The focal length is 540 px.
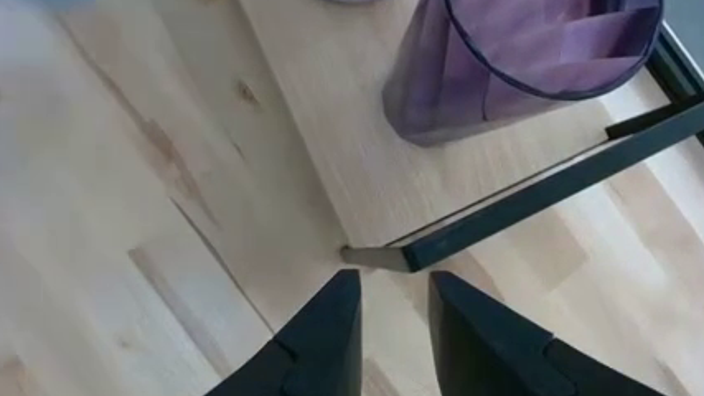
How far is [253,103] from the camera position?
38.4 cm

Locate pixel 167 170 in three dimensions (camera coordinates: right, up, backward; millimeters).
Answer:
(-127, 19, -369)

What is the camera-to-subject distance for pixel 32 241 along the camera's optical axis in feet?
1.146

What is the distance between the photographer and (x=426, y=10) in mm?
219

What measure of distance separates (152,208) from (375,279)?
0.530 feet

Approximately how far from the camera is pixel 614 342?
1.339 ft

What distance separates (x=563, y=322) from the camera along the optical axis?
1.324 feet

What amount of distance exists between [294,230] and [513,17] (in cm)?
20.0

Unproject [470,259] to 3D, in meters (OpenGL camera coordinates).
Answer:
(0.088, -0.046, -0.397)

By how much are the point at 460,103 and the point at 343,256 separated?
0.553 feet

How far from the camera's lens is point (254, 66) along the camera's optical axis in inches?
15.24

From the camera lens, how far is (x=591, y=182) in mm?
217

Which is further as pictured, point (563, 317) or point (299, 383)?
point (563, 317)

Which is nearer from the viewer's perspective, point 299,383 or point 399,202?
point 299,383

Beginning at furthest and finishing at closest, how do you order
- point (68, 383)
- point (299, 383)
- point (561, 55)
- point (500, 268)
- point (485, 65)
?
point (500, 268) > point (68, 383) > point (561, 55) > point (485, 65) > point (299, 383)

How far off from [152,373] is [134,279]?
2.49 inches

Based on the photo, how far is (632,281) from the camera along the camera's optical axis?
16.39 inches

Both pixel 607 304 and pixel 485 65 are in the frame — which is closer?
pixel 485 65

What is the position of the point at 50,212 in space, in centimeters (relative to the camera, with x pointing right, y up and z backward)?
(-19.9, -0.9, -35.4)

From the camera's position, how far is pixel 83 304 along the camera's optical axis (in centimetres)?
35.0

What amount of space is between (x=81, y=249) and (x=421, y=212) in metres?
0.225

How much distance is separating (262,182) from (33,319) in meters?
0.172

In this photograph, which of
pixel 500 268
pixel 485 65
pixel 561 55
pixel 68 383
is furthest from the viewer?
pixel 500 268
